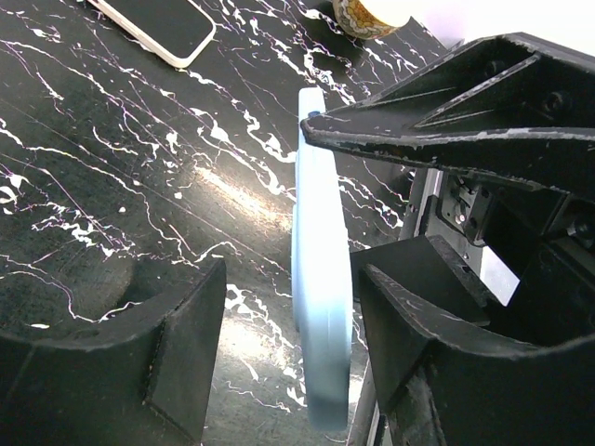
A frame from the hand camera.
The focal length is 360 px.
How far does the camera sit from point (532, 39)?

I'd say 124 millimetres.

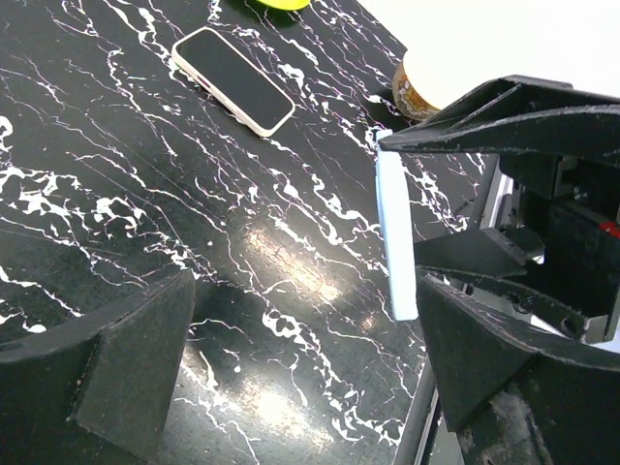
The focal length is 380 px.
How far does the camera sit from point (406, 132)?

I'd say 225 millimetres.

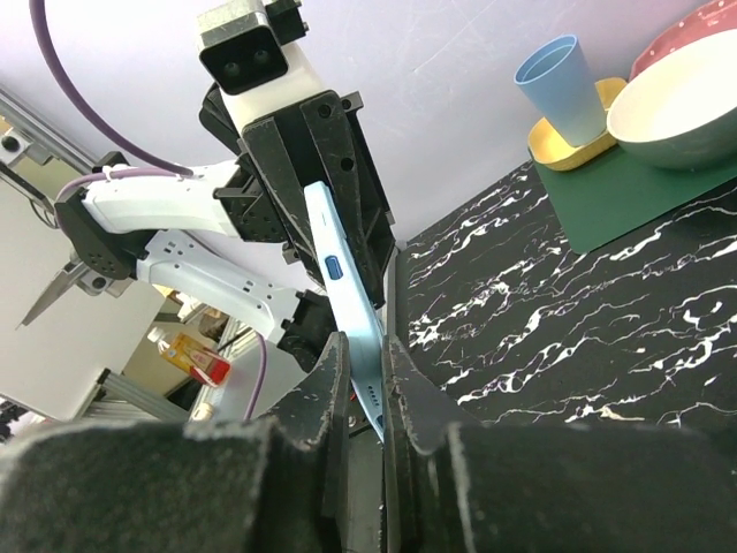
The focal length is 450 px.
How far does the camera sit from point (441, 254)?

I'd say 723 millimetres.

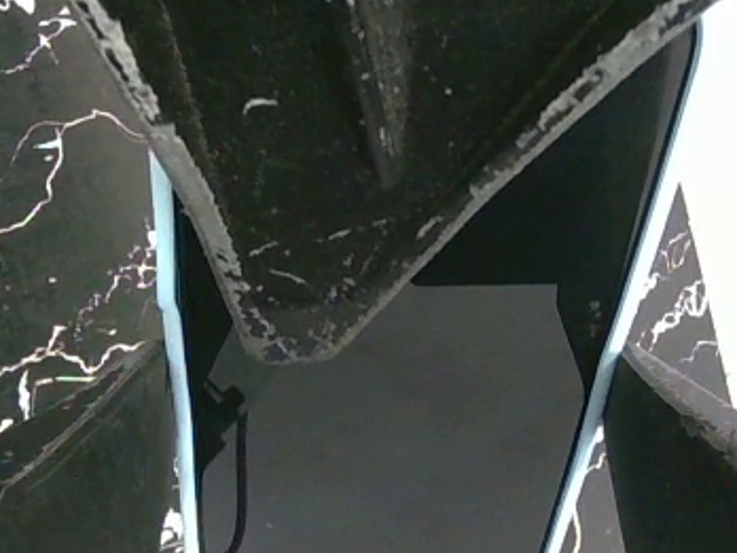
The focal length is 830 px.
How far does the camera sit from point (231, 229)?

I'd say 97 millimetres.

